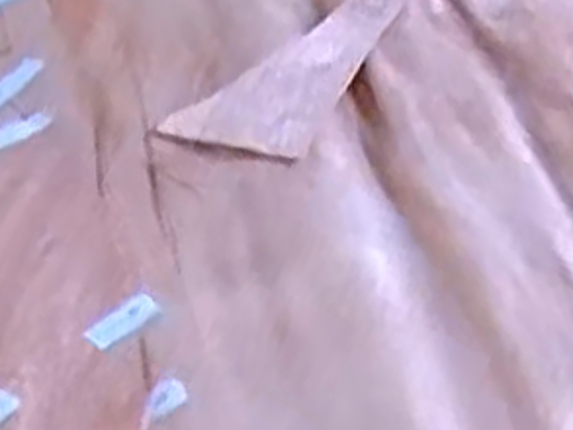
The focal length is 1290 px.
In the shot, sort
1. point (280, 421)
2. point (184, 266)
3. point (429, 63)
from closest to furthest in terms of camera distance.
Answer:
1. point (280, 421)
2. point (184, 266)
3. point (429, 63)

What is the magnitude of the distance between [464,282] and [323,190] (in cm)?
8.0

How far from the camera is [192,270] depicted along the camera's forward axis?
551 millimetres

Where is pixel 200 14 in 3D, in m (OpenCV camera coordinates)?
(-0.046, -0.107, 0.685)

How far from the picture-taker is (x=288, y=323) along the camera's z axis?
53.1 cm

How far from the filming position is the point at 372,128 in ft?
2.014

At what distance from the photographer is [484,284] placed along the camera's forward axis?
53.9 centimetres

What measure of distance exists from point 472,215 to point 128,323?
6.19 inches

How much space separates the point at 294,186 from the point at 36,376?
0.140 meters

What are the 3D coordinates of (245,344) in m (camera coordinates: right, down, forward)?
(-0.016, 0.052, 0.525)

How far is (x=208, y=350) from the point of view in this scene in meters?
0.523

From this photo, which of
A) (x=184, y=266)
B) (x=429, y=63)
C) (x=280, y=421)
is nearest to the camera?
(x=280, y=421)

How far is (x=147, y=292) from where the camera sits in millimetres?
542

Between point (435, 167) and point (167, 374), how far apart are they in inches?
6.32

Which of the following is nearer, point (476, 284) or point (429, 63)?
point (476, 284)

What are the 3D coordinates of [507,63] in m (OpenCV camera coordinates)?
(0.114, -0.078, 0.659)

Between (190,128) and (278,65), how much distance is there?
6.3 centimetres

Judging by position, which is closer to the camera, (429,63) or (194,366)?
(194,366)

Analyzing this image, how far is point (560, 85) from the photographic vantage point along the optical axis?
0.643m

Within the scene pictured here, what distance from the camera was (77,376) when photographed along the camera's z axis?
517 millimetres

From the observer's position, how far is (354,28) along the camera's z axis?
67.2cm

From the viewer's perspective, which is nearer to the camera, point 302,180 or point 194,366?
point 194,366

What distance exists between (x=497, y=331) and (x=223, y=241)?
4.93 inches
